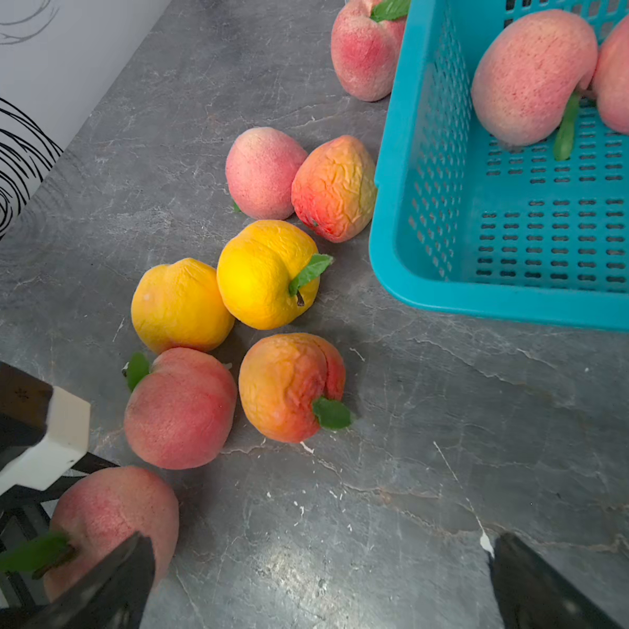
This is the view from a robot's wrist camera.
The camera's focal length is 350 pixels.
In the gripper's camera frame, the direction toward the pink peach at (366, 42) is up.
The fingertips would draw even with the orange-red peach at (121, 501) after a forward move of 8 centimetres.
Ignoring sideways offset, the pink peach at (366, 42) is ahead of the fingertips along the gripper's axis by 29 centimetres.
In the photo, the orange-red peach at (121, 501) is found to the left of the gripper.
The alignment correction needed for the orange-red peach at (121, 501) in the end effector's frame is 12 centimetres to the left and 10 centimetres down.
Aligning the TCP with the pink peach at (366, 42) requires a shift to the right.
